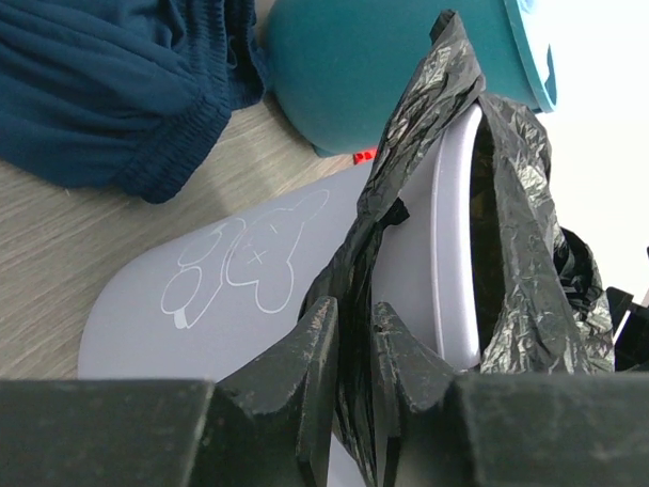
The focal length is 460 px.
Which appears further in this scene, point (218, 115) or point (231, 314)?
point (218, 115)

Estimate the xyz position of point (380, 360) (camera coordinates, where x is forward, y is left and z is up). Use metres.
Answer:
(0.091, -0.011, -0.023)

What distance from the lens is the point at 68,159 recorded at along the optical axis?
0.305 meters

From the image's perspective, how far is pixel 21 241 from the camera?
0.296 metres

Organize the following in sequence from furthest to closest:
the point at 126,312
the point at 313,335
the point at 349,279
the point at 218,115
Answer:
the point at 218,115 → the point at 126,312 → the point at 349,279 → the point at 313,335

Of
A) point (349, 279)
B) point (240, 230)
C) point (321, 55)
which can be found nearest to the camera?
point (349, 279)

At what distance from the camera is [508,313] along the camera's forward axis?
144 millimetres

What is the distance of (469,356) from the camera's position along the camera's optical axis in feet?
0.437

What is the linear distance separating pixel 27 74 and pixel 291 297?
0.221 meters

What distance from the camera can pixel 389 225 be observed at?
6.72 inches

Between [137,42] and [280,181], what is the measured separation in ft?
0.740

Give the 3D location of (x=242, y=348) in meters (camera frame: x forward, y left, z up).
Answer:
(0.205, 0.035, -0.046)

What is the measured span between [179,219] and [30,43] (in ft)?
0.518

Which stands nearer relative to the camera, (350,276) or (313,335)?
(313,335)

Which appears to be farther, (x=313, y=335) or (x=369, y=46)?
(x=369, y=46)

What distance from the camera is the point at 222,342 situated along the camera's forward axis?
0.215 metres

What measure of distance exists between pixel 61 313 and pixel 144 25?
0.667 feet

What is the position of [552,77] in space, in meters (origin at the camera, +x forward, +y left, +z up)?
(0.501, -0.257, 0.187)

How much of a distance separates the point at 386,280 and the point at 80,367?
240 mm

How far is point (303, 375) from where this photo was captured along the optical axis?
0.271 ft

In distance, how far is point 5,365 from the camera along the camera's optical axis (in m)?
0.276

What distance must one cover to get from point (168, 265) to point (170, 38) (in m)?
0.177

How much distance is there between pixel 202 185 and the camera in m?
0.421
